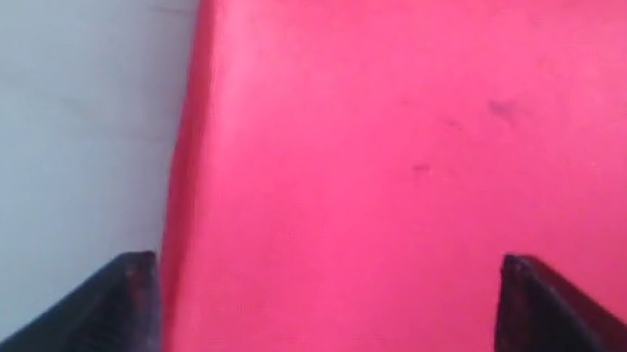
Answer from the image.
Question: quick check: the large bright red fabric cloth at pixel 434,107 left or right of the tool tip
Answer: Aligning the TCP with the large bright red fabric cloth at pixel 434,107 requires a shift to the right.

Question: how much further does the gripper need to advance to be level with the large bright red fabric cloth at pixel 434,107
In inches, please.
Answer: To be level with the large bright red fabric cloth at pixel 434,107, the gripper must still advance 2.5 in.

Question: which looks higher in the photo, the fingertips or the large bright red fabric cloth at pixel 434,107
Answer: The large bright red fabric cloth at pixel 434,107 is higher in the photo.

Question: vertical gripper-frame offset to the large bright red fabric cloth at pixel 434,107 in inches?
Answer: In the tool frame, the large bright red fabric cloth at pixel 434,107's up/down displacement from the approach line is 0.7 in up.

